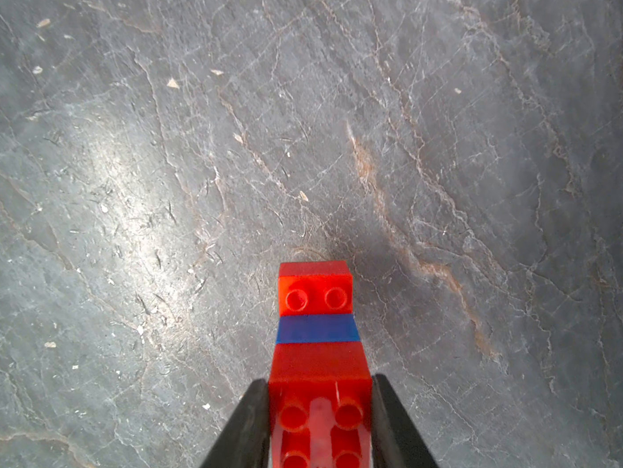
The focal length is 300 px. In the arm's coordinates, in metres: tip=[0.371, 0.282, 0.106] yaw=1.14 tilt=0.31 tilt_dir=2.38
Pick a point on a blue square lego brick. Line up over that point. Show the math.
Blue square lego brick: pixel (299, 329)
Where the gripper would land: (320, 404)
Gap right in the picture: about -0.006 m
Gap up in the picture: about 0.014 m
Picture right, in the arm's axes = (cos(yaw), sin(yaw)) = (cos(1.14), sin(1.14)) = (0.418, 0.909)
Picture up, in the arm's axes = (-sin(yaw), cos(yaw)) = (-0.909, 0.418)
Move = gap right * picture right + gap up * picture up = -0.006 * (0.418, 0.909) + 0.014 * (-0.909, 0.418) = (-0.015, 0.000) m
New position = tip + move = (0.371, 0.282) + (-0.015, 0.000) = (0.356, 0.282) m
Distance to move = sqrt((-0.015)^2 + 0.000^2) = 0.015 m
Lined up to begin with (within 0.02 m)? 0.015 < 0.02, so yes
